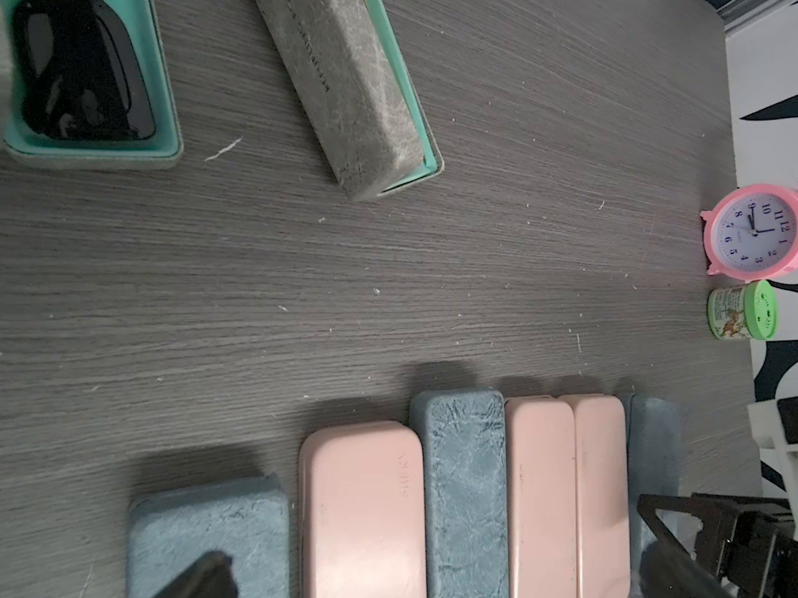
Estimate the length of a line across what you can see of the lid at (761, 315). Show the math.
Actual size ≈ 6.6 cm
Edges: (761, 280), (761, 339)
Size in the image = 339 - 280 = 59 px
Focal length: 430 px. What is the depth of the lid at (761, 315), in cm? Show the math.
Depth = focal length · actual size / size in the image = 430 · 6.6 / 59 = 48.1 cm
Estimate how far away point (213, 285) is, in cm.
22.8
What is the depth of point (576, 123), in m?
0.42
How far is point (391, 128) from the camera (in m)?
0.21
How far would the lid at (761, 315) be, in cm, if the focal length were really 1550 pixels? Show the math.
Depth = focal length · actual size / size in the image = 1550 · 6.6 / 59 = 173.4 cm
